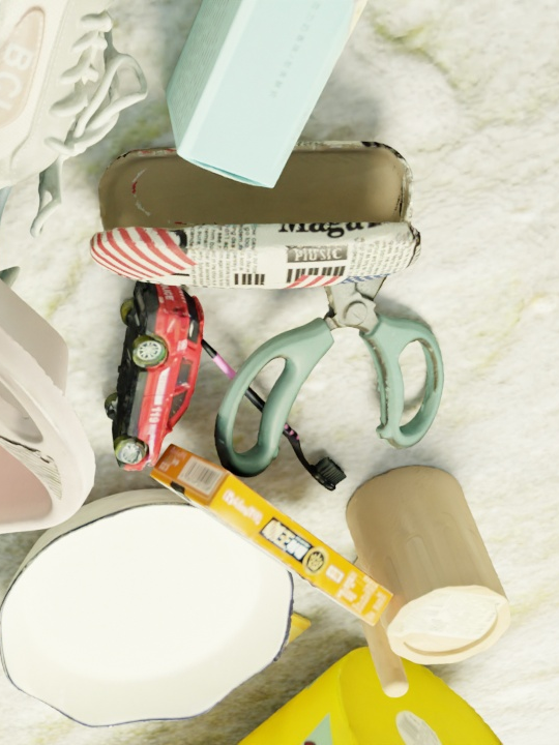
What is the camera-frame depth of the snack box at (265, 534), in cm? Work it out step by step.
Edges: (162, 454), (385, 608)
Real size across the line of sight ≈ 16.6 cm
Apparent size = √((385 - 162)² + (608 - 454)²) = 271 px
Focal length ≈ 950 px
Depth = focal length × real size / apparent size = 950 × 16.6 / 271 = 58.2 cm
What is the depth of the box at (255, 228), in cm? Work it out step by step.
Edges: (90, 247), (420, 234)
Real size across the line of sight ≈ 16.4 cm
Apparent size = √((420 - 90)² + (247 - 234)²) = 330 px
Depth = focal length × real size / apparent size = 950 × 16.4 / 330 = 47.2 cm
